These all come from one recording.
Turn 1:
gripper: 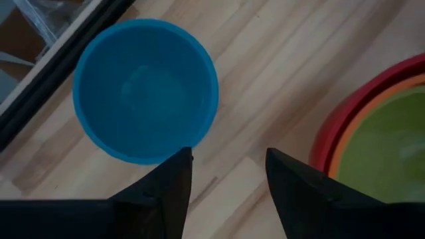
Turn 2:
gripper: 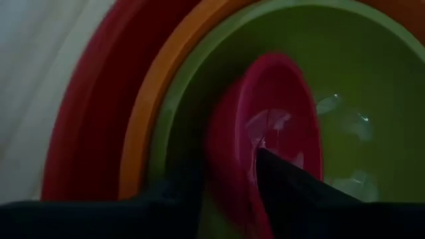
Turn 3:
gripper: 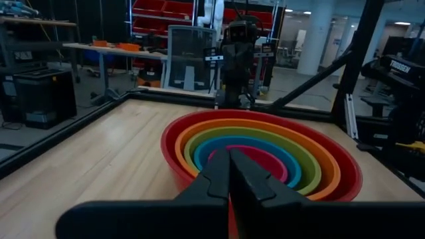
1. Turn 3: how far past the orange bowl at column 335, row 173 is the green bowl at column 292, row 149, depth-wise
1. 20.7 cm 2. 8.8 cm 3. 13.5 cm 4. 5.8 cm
2
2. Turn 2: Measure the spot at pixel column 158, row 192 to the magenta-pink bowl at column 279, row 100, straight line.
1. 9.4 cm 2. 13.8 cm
1
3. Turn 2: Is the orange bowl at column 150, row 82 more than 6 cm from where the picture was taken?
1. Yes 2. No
1
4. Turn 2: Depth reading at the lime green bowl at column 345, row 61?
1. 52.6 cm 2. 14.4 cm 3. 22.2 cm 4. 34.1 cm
2
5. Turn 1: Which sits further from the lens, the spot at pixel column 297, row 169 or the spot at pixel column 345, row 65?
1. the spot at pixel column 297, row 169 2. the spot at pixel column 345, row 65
2
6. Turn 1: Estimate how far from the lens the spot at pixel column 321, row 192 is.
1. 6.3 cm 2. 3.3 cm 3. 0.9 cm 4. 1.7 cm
1
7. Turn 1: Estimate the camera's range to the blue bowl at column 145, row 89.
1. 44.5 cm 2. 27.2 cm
2
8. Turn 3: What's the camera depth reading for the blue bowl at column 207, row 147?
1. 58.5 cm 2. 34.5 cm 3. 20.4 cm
2
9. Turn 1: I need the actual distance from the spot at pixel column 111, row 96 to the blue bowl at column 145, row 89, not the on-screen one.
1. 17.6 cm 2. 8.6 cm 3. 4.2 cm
3
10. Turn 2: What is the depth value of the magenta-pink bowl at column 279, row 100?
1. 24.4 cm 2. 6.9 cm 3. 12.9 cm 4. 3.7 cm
3
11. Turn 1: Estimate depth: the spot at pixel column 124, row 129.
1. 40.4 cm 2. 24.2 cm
2
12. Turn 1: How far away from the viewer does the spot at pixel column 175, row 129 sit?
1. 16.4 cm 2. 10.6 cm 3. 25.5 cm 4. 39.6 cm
3
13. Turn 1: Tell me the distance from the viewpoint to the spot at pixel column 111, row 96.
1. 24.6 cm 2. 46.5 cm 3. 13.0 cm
1
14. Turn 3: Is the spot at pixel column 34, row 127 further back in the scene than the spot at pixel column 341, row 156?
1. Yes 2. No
1
